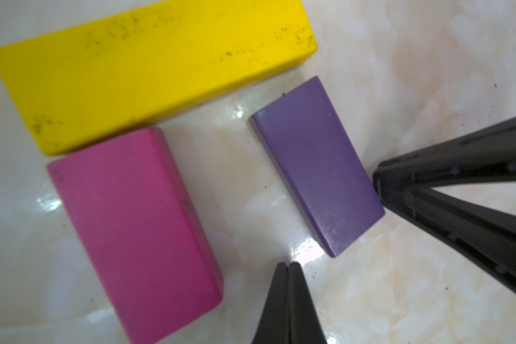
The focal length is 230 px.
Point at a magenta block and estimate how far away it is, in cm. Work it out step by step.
Pixel: (118, 182)
Edges: (101, 143), (185, 325)
Size in pixels = sqrt((185 - 101)^2 + (325 - 143)^2) = 200 px
True size ≈ 5.9 cm
Distance from the camera = focal length * true size / size in pixels = 230 * 5.9 / 200 = 6.8 cm
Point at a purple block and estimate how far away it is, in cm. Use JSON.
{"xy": [309, 152], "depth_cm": 8.0}
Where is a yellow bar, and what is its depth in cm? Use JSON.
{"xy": [97, 78], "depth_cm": 6.5}
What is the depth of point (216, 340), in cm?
9.0
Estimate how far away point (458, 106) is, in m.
0.123
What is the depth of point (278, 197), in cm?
9.6
